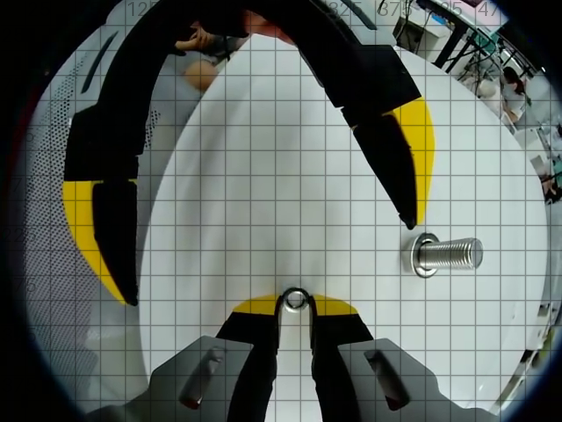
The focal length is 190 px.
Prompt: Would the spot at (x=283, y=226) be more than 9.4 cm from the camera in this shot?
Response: yes

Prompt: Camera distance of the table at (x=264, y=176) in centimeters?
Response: 14.1 cm

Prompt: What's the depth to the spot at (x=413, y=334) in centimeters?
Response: 11.3 cm

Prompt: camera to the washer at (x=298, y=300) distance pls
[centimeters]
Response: 12.2 cm

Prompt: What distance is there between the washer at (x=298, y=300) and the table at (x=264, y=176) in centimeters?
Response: 9.5 cm

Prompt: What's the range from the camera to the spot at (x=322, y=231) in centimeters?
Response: 13.2 cm

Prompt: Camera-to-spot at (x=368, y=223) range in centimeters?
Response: 13.3 cm

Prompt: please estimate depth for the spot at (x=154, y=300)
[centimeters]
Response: 12.1 cm

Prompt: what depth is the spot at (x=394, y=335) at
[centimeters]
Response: 11.4 cm

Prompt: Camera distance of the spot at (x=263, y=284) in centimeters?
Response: 12.5 cm

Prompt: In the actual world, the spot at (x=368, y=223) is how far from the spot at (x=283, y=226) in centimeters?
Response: 6.5 cm

